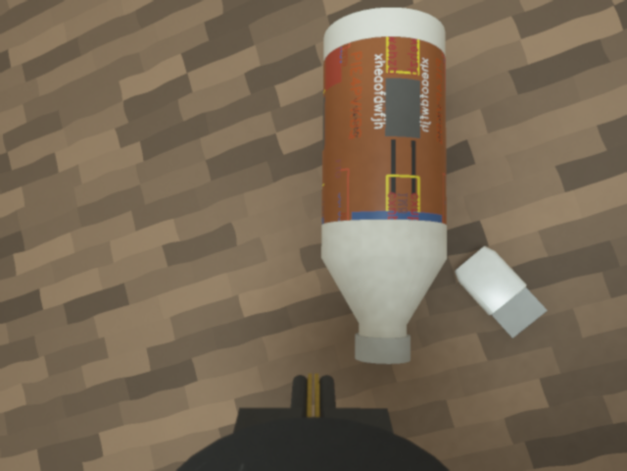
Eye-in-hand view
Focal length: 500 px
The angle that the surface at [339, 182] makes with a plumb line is 56 degrees.
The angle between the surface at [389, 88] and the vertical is 77 degrees.
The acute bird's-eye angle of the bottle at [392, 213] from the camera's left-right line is 89 degrees.
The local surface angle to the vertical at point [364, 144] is 82 degrees.
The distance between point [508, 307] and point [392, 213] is 93 mm.
